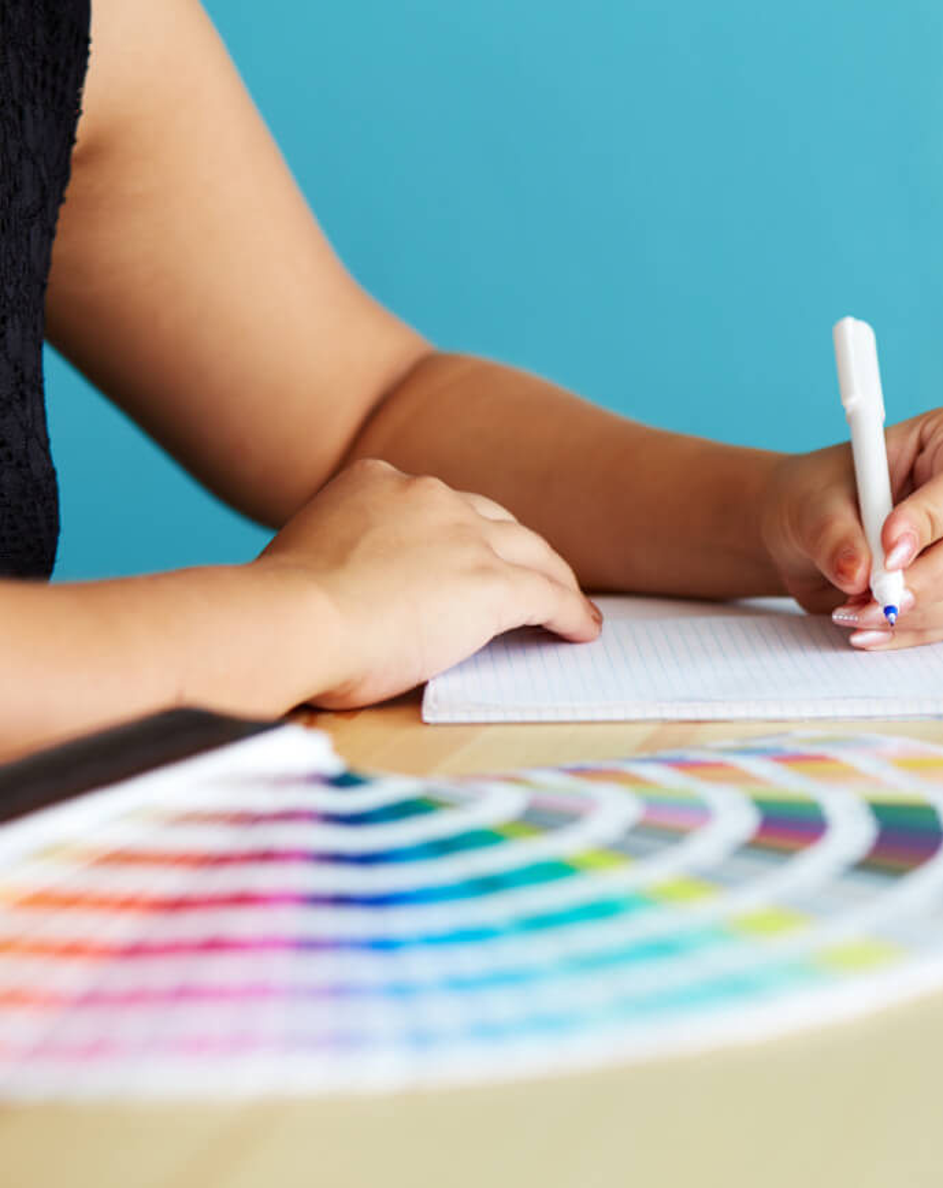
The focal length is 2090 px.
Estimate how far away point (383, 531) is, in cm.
88.3
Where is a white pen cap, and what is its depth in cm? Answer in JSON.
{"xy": [857, 366], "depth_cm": 94.2}
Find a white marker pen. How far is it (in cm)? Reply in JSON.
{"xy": [868, 449], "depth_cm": 92.6}
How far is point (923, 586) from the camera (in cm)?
90.3
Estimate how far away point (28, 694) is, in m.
0.717
